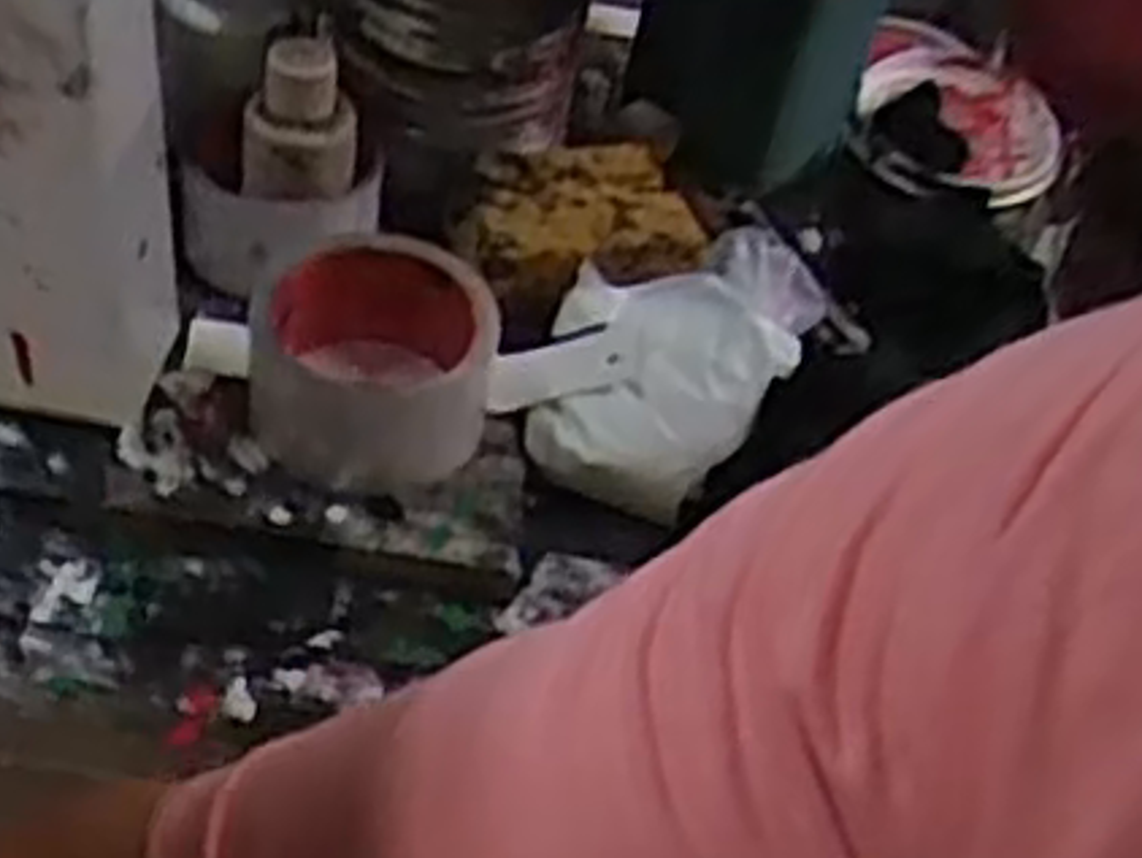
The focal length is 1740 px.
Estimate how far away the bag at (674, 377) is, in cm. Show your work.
Edge pixels: (764, 229), (611, 508)
Actual span ≈ 12.2 cm
Span in the image = √((764 - 611)² + (508 - 229)²) = 318 px
Distance = focal length · actual span / span in the image = 1740 · 12.2 / 318 = 66.8 cm
